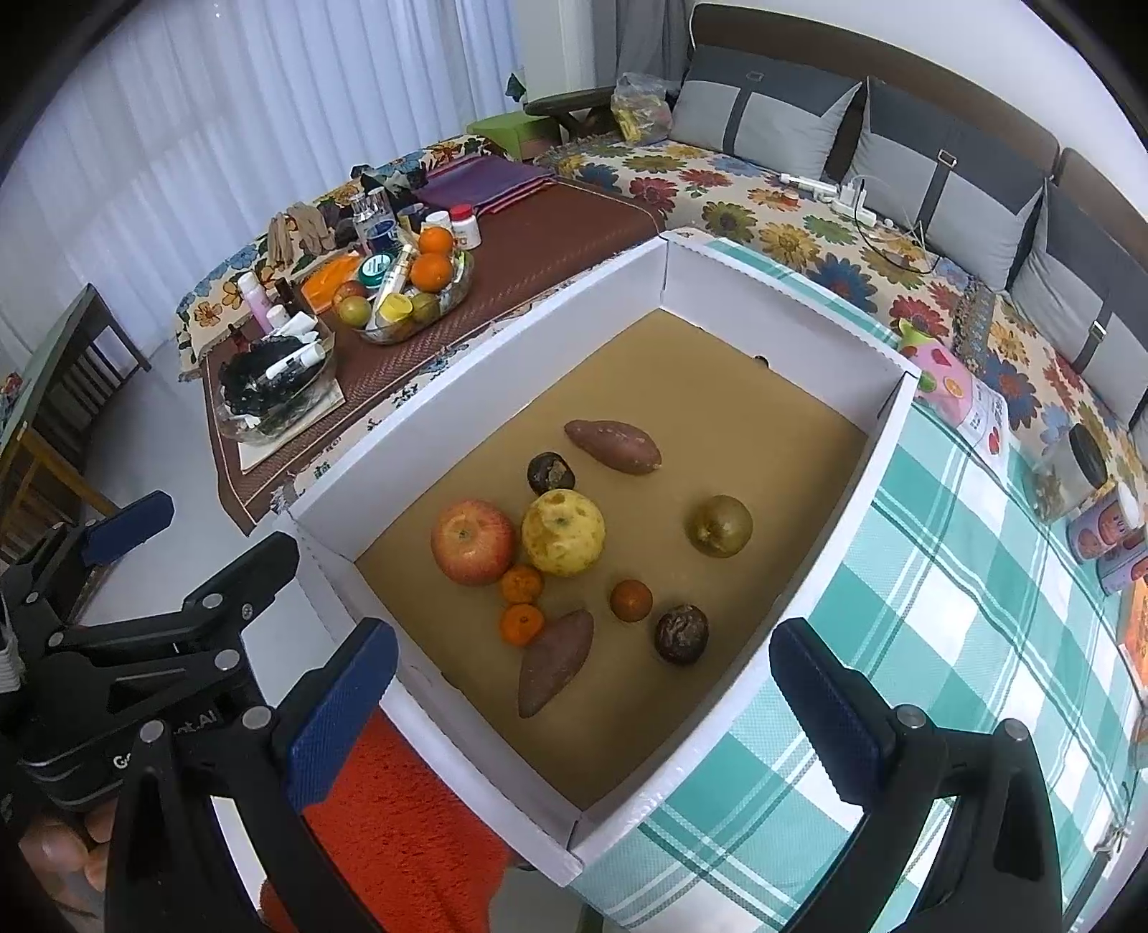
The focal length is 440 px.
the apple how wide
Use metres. 0.064 m
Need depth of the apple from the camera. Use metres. 0.312 m
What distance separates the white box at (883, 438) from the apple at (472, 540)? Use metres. 0.323 m
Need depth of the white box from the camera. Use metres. 0.282 m
